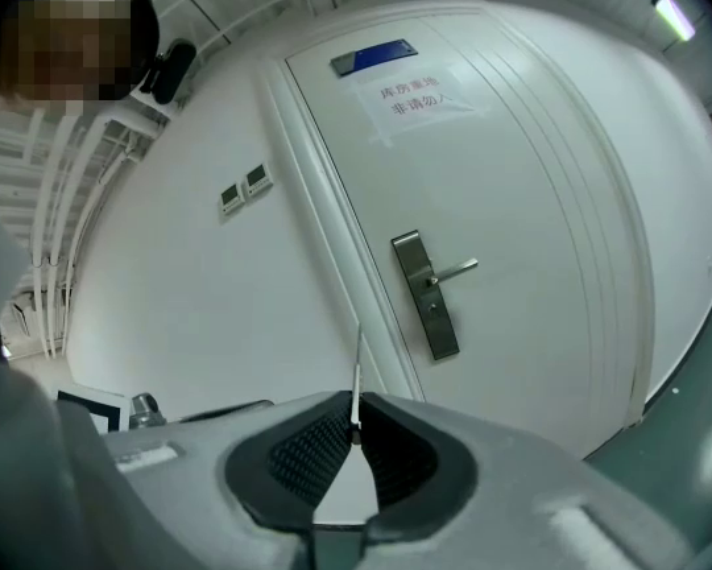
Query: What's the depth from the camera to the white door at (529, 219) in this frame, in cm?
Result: 40.7 centimetres
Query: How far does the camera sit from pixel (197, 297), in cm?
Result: 59.7 centimetres
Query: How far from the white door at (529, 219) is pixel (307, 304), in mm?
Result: 631 millimetres
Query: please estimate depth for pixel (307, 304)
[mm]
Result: 524 millimetres
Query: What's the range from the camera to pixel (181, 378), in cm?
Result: 64.9 centimetres
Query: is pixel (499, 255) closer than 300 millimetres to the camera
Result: no
